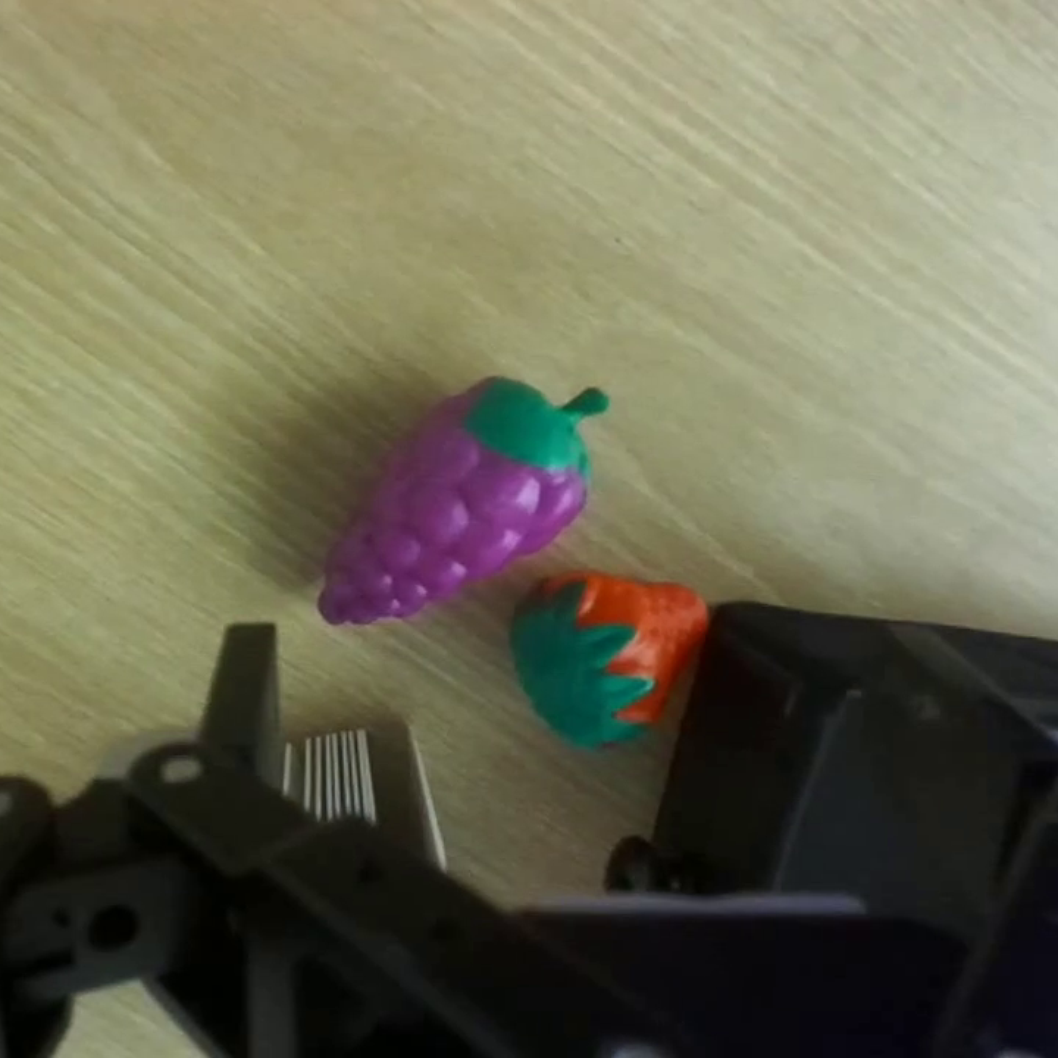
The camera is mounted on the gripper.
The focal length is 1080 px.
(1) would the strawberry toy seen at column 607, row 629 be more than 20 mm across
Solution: Yes
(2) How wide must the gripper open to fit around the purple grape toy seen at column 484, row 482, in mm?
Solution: 38
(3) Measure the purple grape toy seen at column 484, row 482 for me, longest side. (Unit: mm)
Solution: 68
